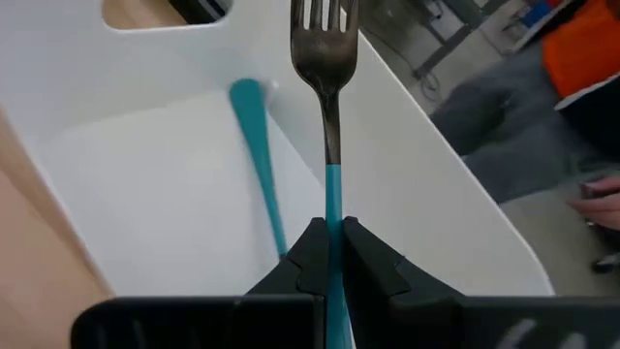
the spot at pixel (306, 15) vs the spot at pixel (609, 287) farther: spot at pixel (609, 287)
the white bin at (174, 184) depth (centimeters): 15
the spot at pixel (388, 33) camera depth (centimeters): 240
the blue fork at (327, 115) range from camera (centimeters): 11
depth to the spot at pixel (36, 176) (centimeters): 12
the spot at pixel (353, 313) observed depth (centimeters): 9
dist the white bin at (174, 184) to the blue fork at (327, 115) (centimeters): 9
